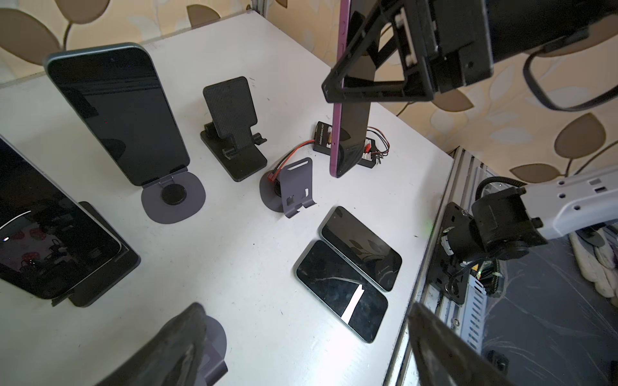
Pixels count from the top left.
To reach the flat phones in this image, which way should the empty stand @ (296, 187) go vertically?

Down

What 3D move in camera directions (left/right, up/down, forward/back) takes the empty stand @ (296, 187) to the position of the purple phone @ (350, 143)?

6.0 cm to the right, 3.9 cm up, 11.5 cm back

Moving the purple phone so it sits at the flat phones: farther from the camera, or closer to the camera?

Farther

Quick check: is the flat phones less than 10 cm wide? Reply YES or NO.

YES

